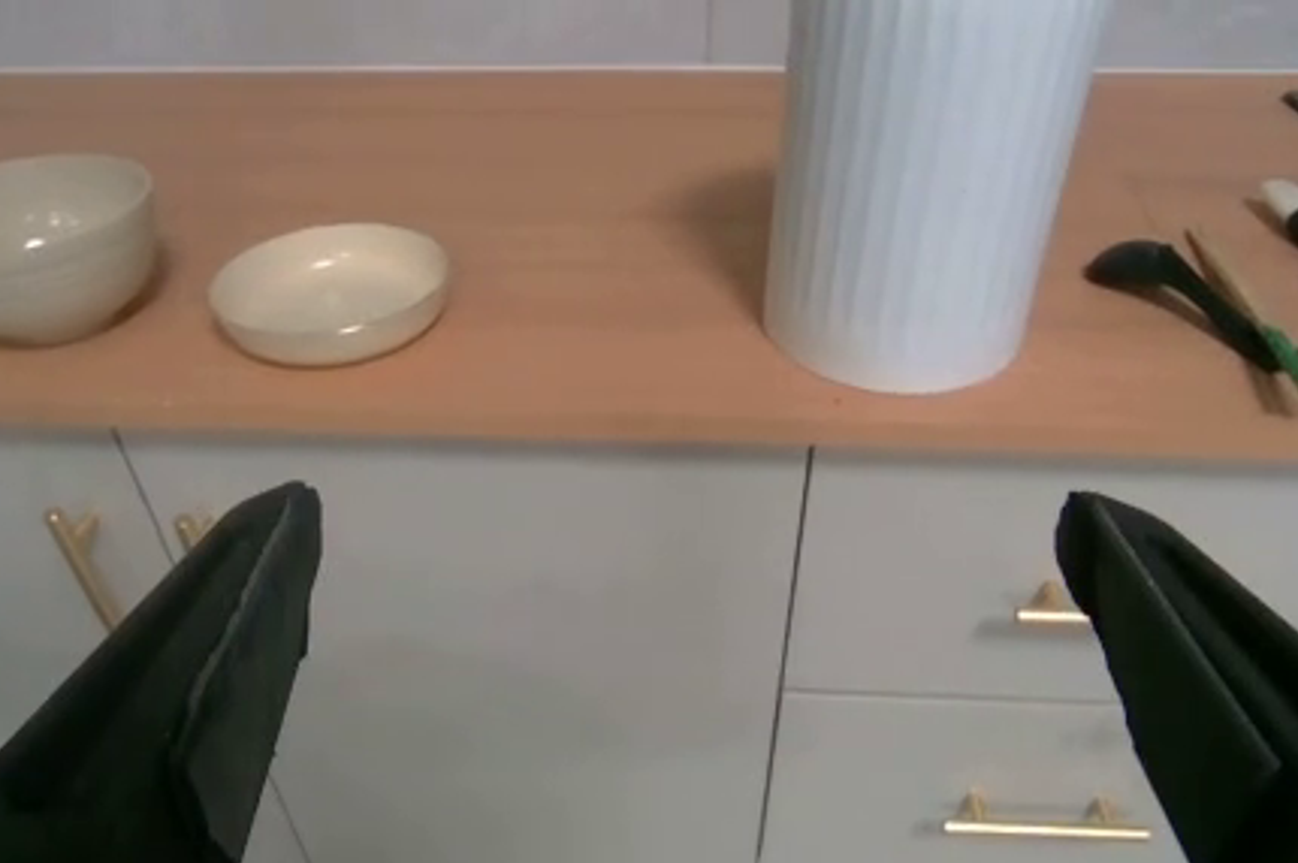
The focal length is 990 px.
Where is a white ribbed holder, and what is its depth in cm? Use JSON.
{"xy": [940, 85], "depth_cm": 40.2}
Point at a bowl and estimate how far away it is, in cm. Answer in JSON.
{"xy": [19, 215], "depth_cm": 59.0}
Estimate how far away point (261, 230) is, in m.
0.660
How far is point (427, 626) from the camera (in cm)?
63.6
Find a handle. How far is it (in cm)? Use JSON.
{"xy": [73, 532], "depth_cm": 58.5}
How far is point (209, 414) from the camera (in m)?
0.502
